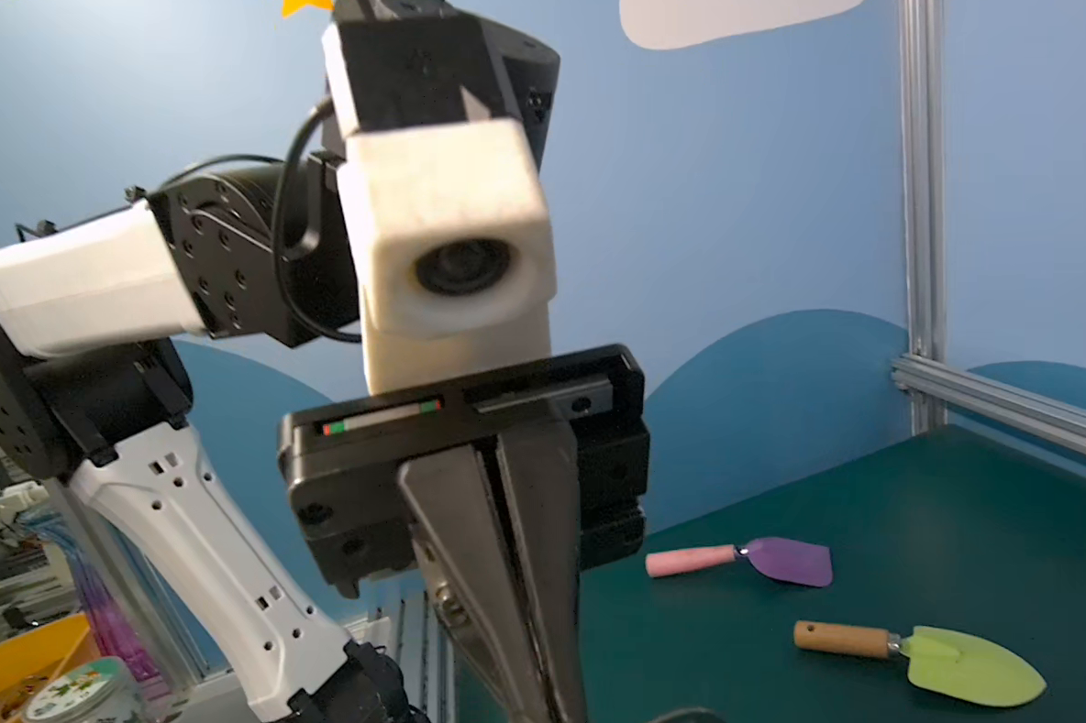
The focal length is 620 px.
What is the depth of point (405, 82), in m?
0.101
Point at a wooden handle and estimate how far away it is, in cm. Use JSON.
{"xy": [818, 637], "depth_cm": 55.0}
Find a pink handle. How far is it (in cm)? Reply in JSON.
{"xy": [683, 560], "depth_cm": 69.7}
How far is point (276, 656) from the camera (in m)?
0.411
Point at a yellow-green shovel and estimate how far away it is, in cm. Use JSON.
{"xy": [965, 667], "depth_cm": 49.4}
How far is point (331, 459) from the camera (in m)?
0.151
